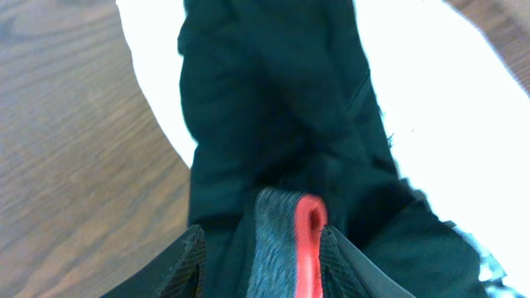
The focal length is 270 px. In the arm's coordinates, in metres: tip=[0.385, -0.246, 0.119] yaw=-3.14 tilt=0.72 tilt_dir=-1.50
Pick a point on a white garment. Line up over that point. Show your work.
White garment: at (453, 99)
Where the gripper would land: (272, 236)
Gap right in the image: about 0.158 m
Gap up in the image: about 0.116 m
Image right, in the arm's axes = (cos(yaw), sin(yaw)) = (cos(-3.14), sin(-3.14)) = (-1.000, -0.002)
Image up, in the arm's axes = (-sin(yaw), cos(yaw)) = (0.002, -1.000)
Move = gap right * image right + gap up * image up = 0.158 * (-1.000, -0.002) + 0.116 * (0.002, -1.000) = (-0.158, -0.116) m
Goal = tip + move = (0.385, -0.246) + (-0.158, -0.116) = (0.227, -0.362) m
Distance to move = sqrt((-0.158)^2 + (-0.116)^2) = 0.196 m
Lined up to begin with (within 0.02 m)? 0.196 >= 0.02, so no
